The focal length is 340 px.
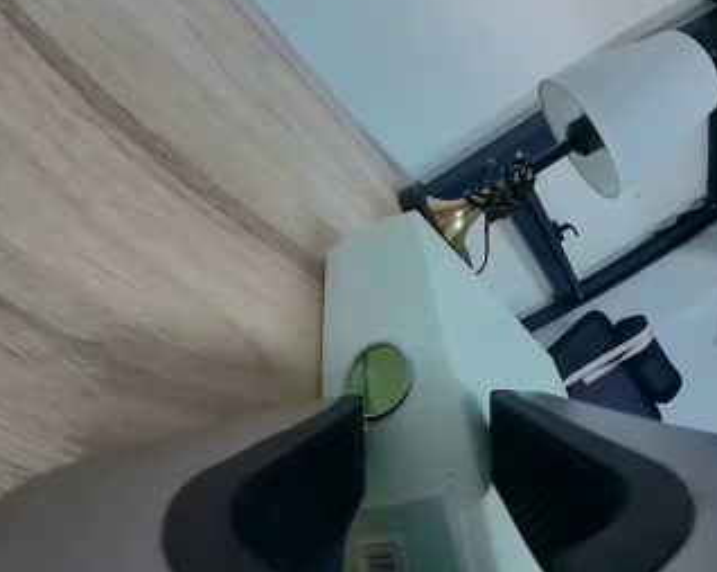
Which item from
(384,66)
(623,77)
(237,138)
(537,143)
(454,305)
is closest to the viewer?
(454,305)

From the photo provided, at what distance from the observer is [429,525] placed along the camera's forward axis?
0.089 meters

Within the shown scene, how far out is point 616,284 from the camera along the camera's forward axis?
3.987 ft

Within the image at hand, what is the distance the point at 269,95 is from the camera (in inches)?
9.10

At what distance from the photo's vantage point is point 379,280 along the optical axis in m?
0.156

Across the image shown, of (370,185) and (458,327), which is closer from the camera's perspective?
(458,327)

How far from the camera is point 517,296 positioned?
133.3 centimetres

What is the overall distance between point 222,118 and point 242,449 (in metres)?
0.166

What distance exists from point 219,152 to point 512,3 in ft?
2.612

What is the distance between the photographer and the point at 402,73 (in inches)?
27.06

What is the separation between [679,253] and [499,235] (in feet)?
2.863

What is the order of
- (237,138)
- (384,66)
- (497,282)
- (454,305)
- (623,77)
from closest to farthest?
1. (454,305)
2. (237,138)
3. (623,77)
4. (384,66)
5. (497,282)

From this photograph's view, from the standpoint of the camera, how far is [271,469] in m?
0.076

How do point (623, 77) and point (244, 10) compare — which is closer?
point (623, 77)

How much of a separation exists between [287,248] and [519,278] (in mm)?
1260

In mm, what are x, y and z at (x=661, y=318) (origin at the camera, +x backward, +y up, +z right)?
(-1024, -172, 1166)

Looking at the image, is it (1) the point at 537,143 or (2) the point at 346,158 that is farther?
(1) the point at 537,143

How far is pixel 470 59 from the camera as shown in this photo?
2.159 feet

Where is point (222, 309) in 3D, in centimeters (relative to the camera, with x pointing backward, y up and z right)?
(-12.4, -0.9, -4.9)

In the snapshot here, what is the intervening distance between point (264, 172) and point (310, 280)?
6.8cm

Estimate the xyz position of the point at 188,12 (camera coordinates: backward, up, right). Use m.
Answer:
(-0.182, 0.179, -0.125)

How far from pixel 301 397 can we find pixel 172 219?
3.24 inches

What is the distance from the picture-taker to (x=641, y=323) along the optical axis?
1.004m
